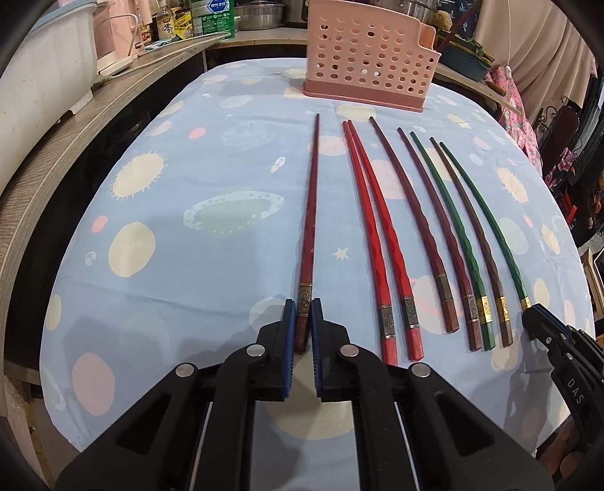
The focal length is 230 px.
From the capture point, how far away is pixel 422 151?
21.4cm

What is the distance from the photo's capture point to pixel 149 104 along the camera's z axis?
36.2cm

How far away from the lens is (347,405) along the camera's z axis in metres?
0.101

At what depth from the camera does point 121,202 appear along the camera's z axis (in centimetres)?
16.4

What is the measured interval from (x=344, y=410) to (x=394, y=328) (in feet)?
0.185

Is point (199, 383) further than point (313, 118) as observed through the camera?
No

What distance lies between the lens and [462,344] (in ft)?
0.384

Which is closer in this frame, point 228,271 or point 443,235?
point 228,271

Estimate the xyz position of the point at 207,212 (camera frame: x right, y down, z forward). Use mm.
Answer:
(-70, -24, 161)

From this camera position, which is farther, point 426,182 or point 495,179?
point 495,179

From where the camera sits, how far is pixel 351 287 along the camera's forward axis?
137 mm

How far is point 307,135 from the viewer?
21.4 centimetres

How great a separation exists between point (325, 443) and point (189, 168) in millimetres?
230

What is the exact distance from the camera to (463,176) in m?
0.201

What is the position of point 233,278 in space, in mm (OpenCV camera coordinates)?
(-42, 20, 137)

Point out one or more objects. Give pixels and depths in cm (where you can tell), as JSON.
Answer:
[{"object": "pink perforated utensil basket", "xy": [368, 56], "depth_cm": 21.4}, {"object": "wooden counter", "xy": [56, 150]}]

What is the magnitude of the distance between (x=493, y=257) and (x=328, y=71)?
285mm

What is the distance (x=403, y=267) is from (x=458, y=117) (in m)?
0.355
